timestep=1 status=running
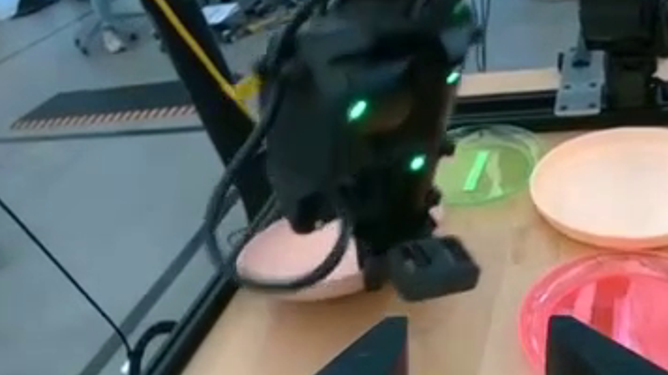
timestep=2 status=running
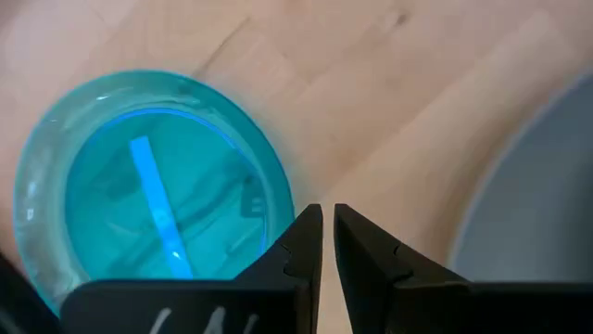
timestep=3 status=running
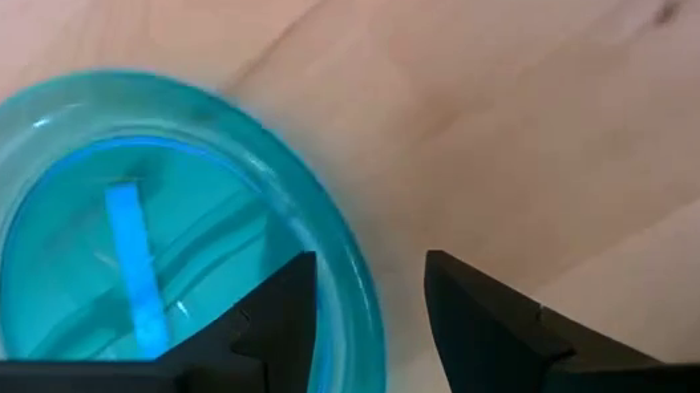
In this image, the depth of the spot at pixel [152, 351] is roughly 13.7 cm.
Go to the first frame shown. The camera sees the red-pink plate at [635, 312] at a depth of 42.3 cm.
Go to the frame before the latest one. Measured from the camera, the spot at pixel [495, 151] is 14.8 cm away.
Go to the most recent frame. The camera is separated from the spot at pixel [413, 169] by 11.7 cm.
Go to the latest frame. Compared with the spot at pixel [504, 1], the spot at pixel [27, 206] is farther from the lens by 3.2 cm.
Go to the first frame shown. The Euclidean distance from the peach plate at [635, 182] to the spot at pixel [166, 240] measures 208.9 cm.
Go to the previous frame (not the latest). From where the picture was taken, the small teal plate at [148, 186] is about 16.8 cm away.
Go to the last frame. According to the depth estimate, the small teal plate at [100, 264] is 13.8 cm from the camera.
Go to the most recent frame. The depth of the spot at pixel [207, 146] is 12.7 cm.
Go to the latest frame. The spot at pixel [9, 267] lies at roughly 14.5 cm from the camera.
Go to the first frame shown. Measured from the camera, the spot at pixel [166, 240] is 241.7 cm away.
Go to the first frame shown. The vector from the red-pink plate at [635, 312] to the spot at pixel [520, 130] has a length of 31.3 cm.
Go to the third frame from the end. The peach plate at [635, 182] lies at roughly 55.1 cm from the camera.
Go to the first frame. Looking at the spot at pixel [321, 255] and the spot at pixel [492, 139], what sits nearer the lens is the spot at pixel [321, 255].
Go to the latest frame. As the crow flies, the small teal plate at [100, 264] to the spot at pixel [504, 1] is 14.4 cm.
